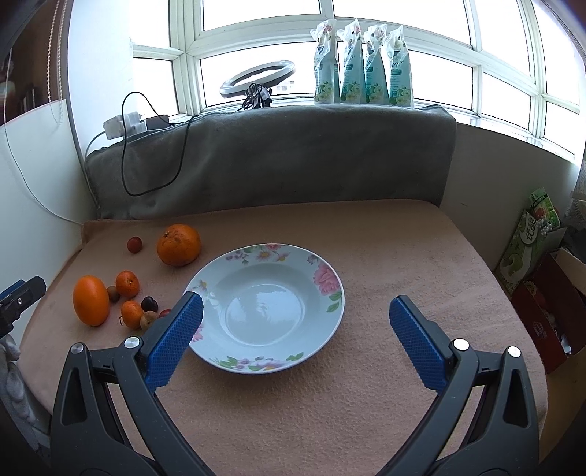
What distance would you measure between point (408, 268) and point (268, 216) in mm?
252

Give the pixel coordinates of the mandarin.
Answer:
[178,245]

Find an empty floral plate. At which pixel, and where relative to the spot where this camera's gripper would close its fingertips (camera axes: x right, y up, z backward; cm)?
(326,293), offset (3.3, -3.0, -10.6)

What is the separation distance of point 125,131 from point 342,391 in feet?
1.802

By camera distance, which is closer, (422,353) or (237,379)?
(422,353)

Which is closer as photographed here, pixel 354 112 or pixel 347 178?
pixel 354 112

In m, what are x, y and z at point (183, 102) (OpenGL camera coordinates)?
(-0.562, 0.651, -0.908)

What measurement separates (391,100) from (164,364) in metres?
0.617

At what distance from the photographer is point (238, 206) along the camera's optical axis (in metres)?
0.410

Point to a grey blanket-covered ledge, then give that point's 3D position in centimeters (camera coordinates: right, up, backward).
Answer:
[293,157], at (-0.2, 12.2, -36.2)

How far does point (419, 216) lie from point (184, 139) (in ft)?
1.455

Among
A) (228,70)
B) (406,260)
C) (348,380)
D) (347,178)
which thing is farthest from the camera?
(228,70)

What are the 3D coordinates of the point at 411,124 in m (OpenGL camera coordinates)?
(0.201, 0.183, -0.318)

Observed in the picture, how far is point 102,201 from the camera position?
0.420 metres

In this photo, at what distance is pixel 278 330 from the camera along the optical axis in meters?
0.222

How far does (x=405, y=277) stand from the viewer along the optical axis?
0.863 ft

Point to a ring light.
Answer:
(256, 77)

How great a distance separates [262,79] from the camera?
1.657 ft

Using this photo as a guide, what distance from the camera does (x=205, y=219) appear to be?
414mm

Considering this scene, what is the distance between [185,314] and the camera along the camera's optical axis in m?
0.087

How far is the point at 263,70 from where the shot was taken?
2.079 feet
